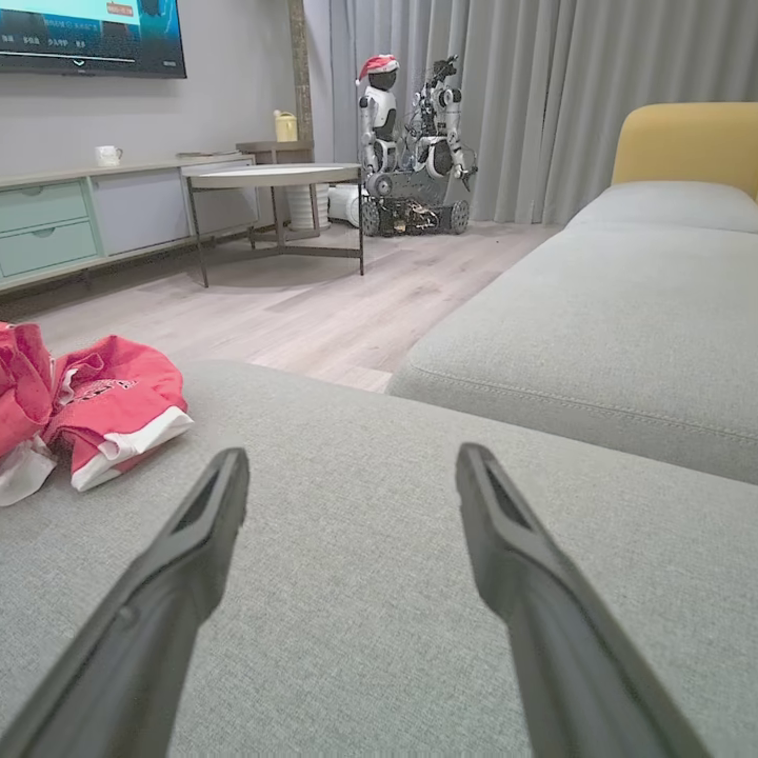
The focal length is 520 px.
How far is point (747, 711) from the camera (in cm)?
20.8
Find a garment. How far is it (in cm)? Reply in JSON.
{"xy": [121, 409], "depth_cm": 42.1}
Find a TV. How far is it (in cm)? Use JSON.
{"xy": [84, 38], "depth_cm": 220.0}
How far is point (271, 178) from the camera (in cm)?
203.6
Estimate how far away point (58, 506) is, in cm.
36.7
